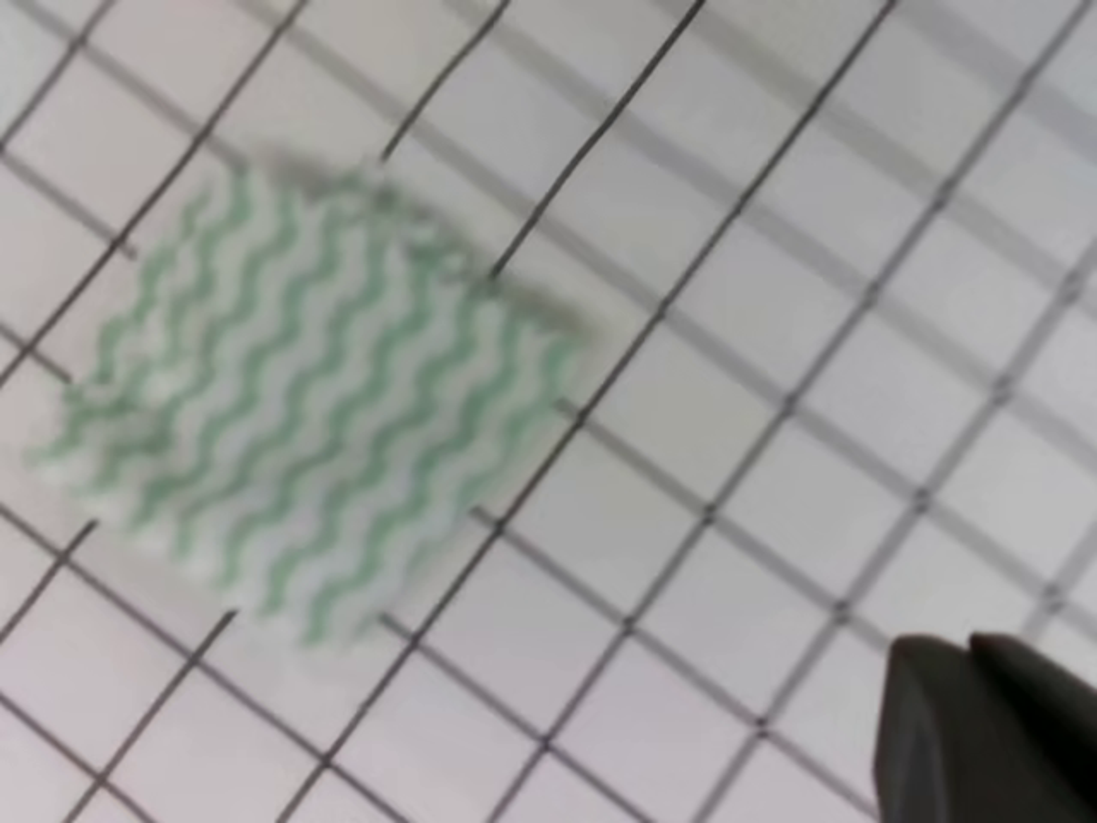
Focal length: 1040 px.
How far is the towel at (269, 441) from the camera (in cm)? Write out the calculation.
Actual size ≈ 12.7 cm
Edges: (180, 563), (434, 220)
Size in the image = √((434 − 180)² + (563 − 220)²) = 427 px
Distance from the camera = focal length × actual size ÷ size in the image = 1040 × 12.7 ÷ 427 = 30.9 cm
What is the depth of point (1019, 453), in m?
0.328
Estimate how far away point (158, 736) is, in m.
0.294
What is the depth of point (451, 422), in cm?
30.7
